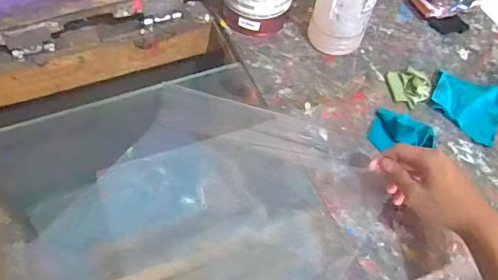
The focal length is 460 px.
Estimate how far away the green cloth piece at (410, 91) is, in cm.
66.5
